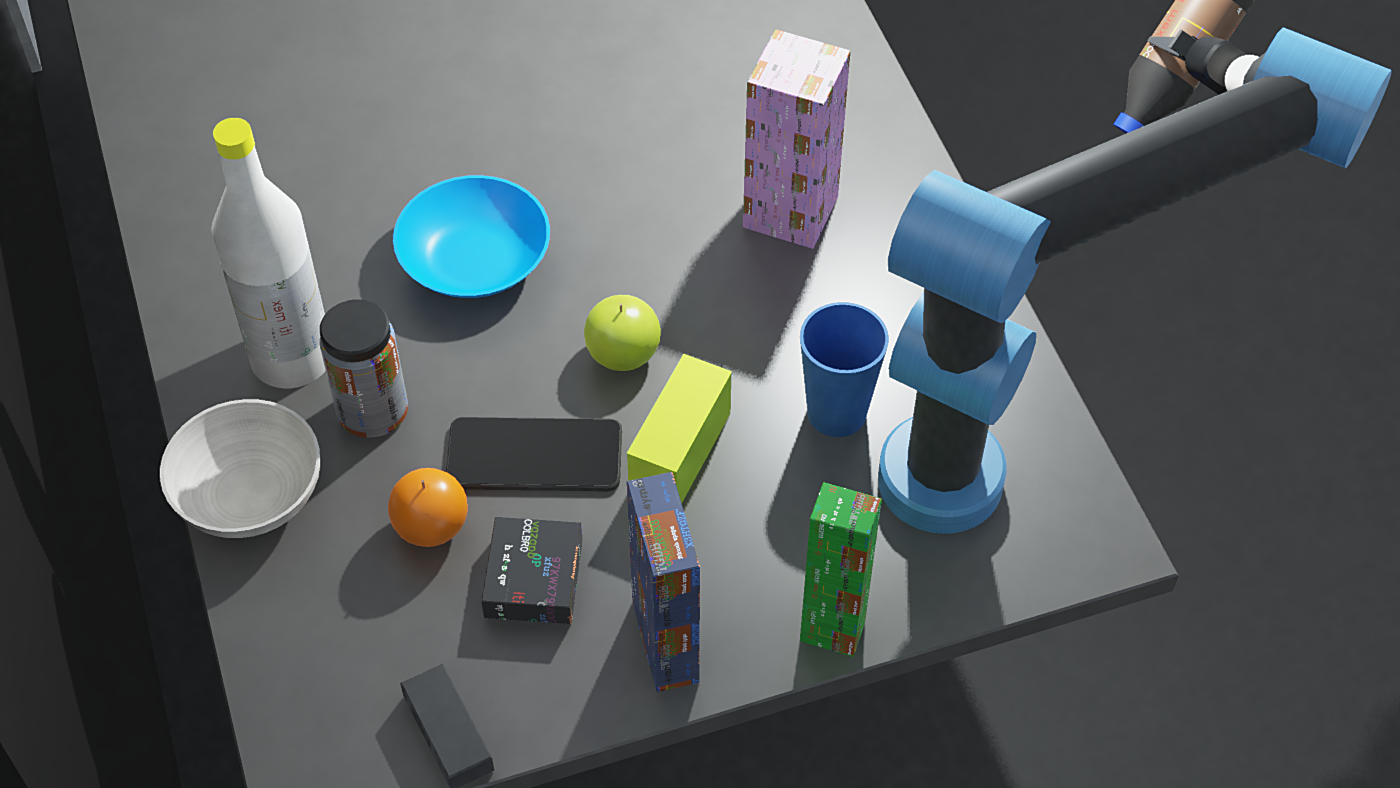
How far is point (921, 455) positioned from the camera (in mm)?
1756

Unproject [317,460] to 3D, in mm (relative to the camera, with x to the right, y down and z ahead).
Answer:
(-330, 57, 1785)

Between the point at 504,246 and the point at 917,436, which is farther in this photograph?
the point at 504,246

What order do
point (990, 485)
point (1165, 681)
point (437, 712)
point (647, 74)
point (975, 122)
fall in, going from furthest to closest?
point (975, 122) → point (1165, 681) → point (647, 74) → point (990, 485) → point (437, 712)

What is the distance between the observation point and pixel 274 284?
1.767m

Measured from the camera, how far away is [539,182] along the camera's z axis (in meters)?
2.032

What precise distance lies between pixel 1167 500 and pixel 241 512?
130.7 centimetres

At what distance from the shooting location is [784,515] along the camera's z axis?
180.9cm

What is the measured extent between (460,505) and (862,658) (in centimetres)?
36.3

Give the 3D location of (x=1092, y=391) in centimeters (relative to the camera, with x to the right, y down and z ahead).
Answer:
(52.1, -0.3, 274.9)

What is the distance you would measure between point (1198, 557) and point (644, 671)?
1.108m

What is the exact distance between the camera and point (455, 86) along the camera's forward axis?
2107 mm

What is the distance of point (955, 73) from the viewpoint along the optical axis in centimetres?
308.7

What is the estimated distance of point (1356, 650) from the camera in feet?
8.280

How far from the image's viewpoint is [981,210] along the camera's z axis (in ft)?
4.894

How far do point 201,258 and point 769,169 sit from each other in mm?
549
